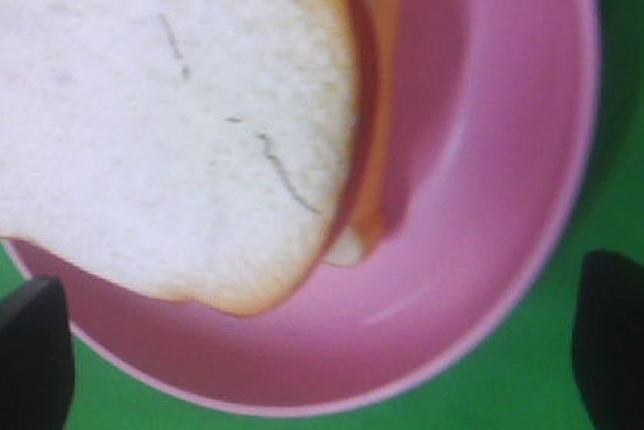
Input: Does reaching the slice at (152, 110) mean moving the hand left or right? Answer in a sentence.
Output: With respect to the fingers, the slice at (152, 110) is located on the left.
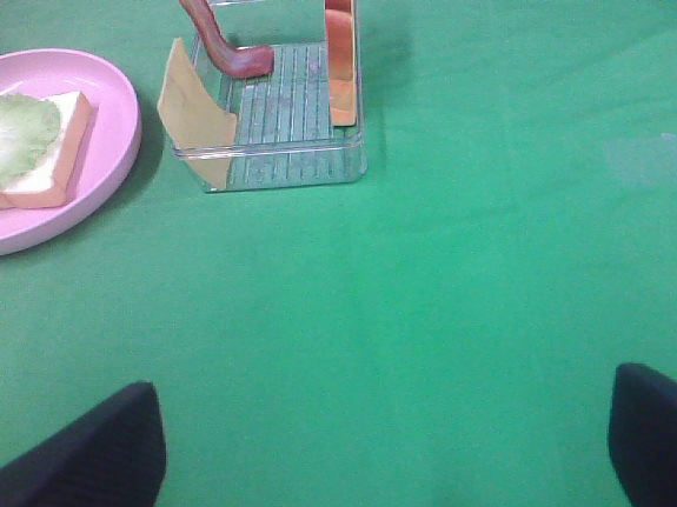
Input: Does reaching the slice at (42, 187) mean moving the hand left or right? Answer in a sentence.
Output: With respect to the fingers, the slice at (42, 187) is located on the left.
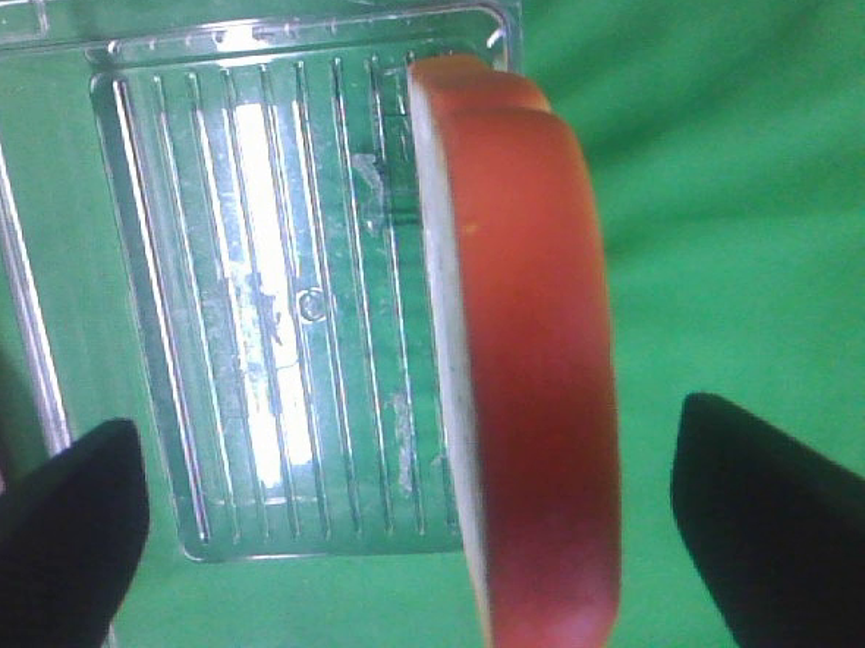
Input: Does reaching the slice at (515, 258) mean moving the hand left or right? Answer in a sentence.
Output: With respect to the fingers, the slice at (515, 258) is located on the right.
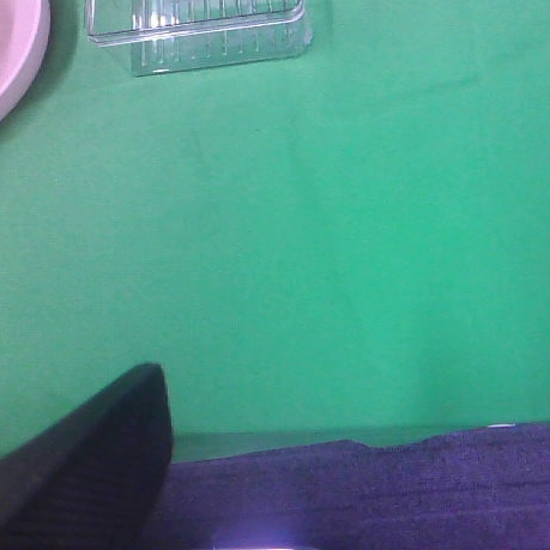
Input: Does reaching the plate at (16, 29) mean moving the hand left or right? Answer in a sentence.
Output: With respect to the fingers, the plate at (16, 29) is located on the left.
